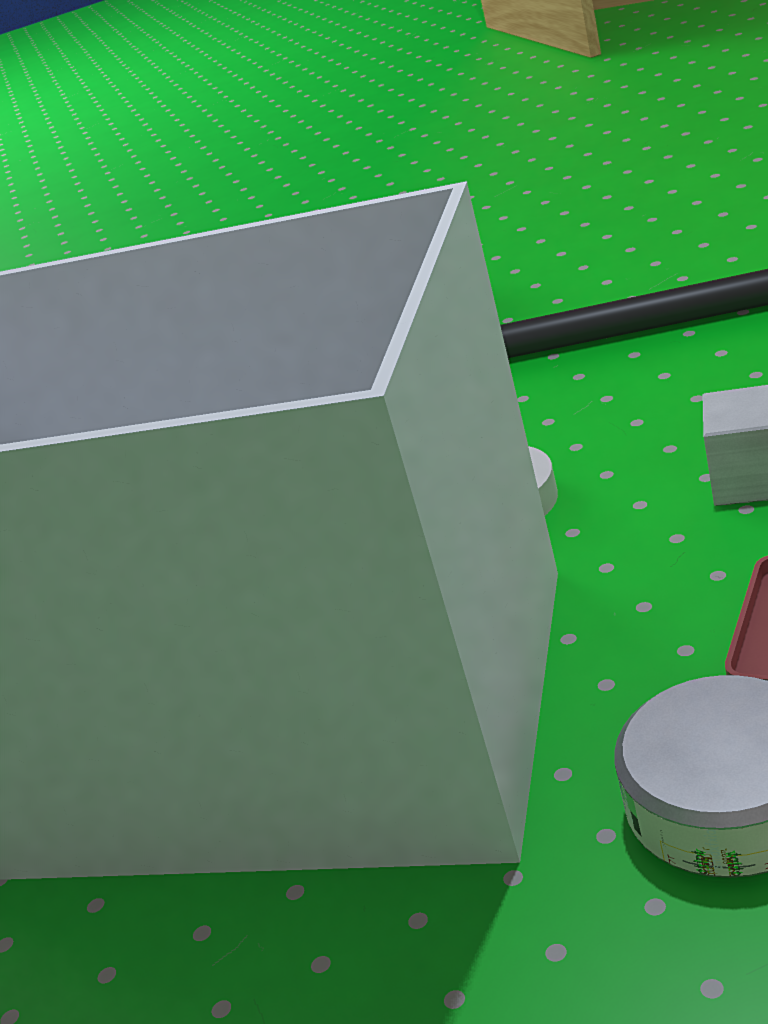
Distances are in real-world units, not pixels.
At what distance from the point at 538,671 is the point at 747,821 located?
154 mm

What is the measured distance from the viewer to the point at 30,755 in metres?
0.550

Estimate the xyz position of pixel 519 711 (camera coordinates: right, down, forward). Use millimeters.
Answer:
(59, 87, 562)

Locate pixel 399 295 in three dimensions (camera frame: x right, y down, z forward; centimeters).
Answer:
(0.7, -10.3, 61.3)

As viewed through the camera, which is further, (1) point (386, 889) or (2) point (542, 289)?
(2) point (542, 289)

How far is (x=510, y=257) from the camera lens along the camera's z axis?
1.090 m

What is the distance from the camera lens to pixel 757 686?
530 millimetres

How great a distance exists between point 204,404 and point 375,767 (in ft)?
0.777

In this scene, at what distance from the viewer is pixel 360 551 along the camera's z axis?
456 millimetres

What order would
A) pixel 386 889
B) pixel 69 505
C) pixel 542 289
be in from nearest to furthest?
pixel 69 505, pixel 386 889, pixel 542 289

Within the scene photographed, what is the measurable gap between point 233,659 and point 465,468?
4.67 inches

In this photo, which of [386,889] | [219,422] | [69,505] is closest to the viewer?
[219,422]

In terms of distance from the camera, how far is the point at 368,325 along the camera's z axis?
625 mm

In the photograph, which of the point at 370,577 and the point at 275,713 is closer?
the point at 370,577

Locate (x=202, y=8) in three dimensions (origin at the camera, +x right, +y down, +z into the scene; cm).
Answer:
(-37.9, -105.2, 270.2)

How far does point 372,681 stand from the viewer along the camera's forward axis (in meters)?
0.490

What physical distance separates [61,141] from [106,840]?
1590 millimetres

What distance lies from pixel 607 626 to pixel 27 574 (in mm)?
292

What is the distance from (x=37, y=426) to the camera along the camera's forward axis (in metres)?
0.696

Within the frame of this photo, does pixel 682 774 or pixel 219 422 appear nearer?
pixel 219 422

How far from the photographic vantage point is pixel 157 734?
0.528 m

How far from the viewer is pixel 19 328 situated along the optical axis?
26.12 inches

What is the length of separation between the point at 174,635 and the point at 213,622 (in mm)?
18
